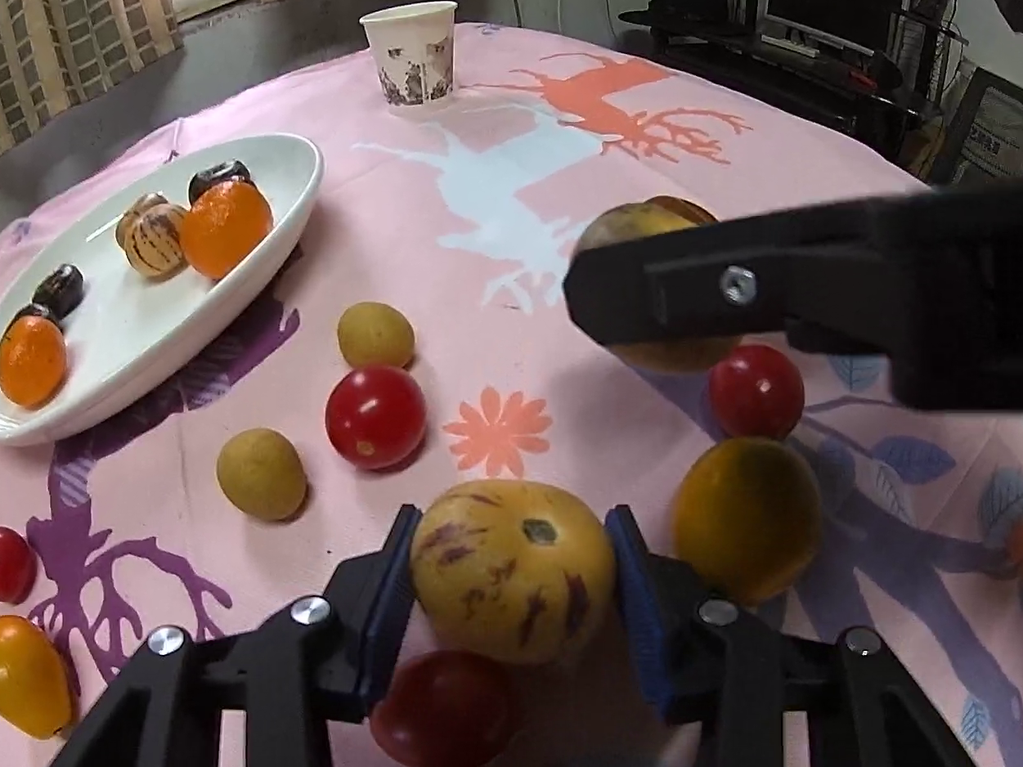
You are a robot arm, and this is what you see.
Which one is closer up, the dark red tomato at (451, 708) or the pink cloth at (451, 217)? the dark red tomato
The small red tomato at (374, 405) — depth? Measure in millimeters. 136 millimeters
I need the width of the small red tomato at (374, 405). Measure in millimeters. 29 millimeters
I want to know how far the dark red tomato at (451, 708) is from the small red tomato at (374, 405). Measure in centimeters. 8.2 centimeters
